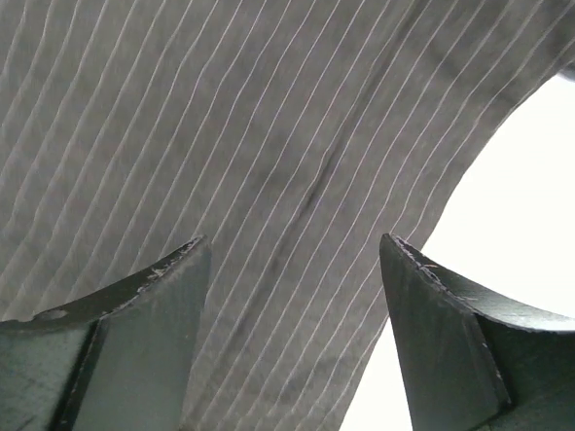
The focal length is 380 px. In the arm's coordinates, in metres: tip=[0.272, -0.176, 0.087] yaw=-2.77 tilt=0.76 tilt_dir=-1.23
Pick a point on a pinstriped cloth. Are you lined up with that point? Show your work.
Pinstriped cloth: at (290, 112)
Where the gripper would land if lowered vertically: (293, 214)
Gap right in the image ≈ -0.002 m
Gap up in the image ≈ 0.056 m
Image right, in the arm's axes = (cos(yaw), sin(yaw)) = (cos(-2.77), sin(-2.77)) = (-0.932, -0.363)
Image up, in the arm's axes = (-sin(yaw), cos(yaw)) = (0.363, -0.932)
Move = gap right · image right + gap up · image up = -0.002 · (-0.932, -0.363) + 0.056 · (0.363, -0.932) = (0.022, -0.051) m
Target = tip + move = (0.272, -0.176) + (0.022, -0.051) = (0.294, -0.227) m
Distance to move = √(0.022² + (-0.051)²) = 0.056 m
Lined up (within 0.02 m)? 0.056 ≥ 0.02, so no
